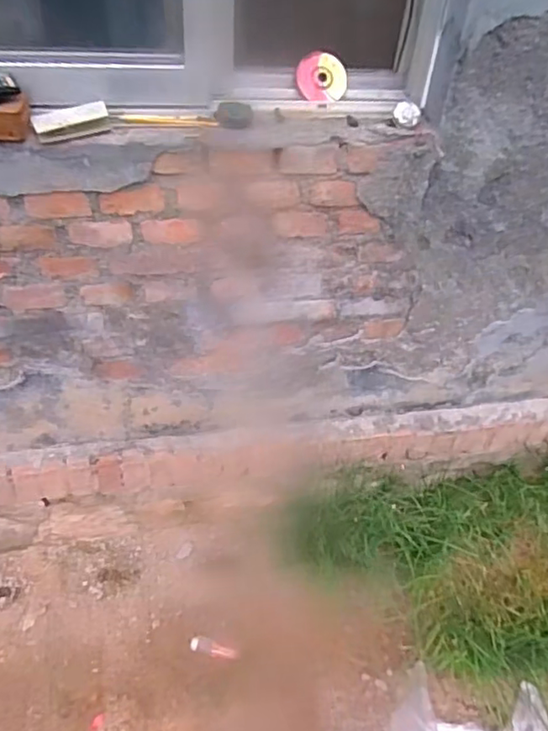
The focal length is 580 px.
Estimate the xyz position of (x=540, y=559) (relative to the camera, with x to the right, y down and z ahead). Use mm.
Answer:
(676, 492, 1464)

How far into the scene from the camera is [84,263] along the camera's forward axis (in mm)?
1070

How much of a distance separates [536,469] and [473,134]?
37.25 inches

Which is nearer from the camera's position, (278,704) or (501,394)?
(278,704)

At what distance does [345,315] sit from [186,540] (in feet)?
2.348

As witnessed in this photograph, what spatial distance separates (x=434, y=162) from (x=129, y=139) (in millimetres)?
552

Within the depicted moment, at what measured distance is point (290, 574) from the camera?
4.735 feet

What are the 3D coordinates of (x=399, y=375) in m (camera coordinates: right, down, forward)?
(0.307, 0.024, 1.406)

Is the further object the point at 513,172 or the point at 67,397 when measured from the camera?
the point at 67,397

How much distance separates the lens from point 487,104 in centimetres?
102.9

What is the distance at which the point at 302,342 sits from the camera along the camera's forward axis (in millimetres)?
1314

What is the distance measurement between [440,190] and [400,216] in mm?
89

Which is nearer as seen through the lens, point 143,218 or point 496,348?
point 143,218

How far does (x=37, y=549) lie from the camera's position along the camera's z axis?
146.7 cm

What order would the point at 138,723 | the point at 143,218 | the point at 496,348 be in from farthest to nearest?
the point at 496,348 > the point at 138,723 > the point at 143,218

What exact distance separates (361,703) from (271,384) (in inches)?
28.89

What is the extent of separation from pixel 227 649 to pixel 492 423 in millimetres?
882

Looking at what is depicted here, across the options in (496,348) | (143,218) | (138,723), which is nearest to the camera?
(143,218)

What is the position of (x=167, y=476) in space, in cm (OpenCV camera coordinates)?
(-25.8, 27.0, 139.8)

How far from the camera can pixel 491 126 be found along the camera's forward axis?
1056 mm

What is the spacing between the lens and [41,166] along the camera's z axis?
93.7 centimetres

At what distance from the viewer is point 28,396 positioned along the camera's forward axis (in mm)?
1216

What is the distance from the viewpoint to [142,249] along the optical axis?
1.081 meters
